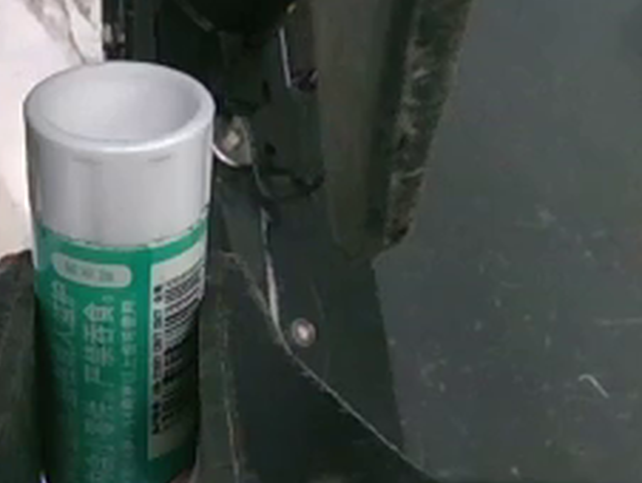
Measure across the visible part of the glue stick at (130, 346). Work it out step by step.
Actual size ≈ 1.5 cm
Edges: (46, 346), (194, 346)
Apparent size = 194 - 46 = 148 px
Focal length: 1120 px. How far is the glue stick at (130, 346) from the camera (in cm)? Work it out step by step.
Depth = focal length · actual size / apparent size = 1120 · 1.5 / 148 = 11.4 cm
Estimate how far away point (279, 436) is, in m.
0.09
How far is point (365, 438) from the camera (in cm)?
8.3
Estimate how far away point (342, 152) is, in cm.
12.6
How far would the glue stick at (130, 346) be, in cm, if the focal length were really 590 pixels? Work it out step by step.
Depth = focal length · actual size / apparent size = 590 · 1.5 / 148 = 6.0 cm
